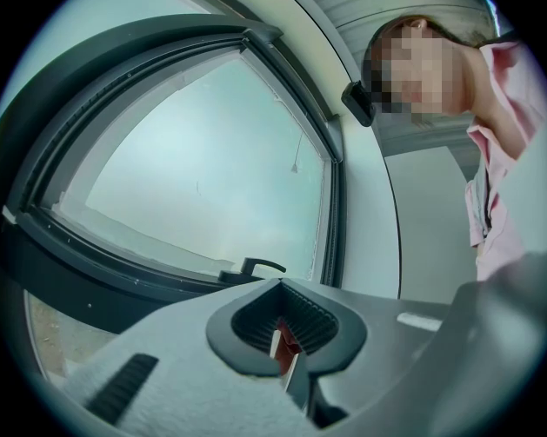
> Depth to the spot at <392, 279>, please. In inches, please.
About 16.0 in.
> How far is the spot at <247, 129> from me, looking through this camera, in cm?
About 34.8 cm.
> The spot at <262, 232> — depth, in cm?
About 36.5 cm.
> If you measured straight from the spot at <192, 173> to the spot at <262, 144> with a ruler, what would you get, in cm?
About 24.6 cm.
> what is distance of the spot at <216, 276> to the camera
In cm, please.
About 25.1 cm.
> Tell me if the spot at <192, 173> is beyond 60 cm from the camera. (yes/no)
No.
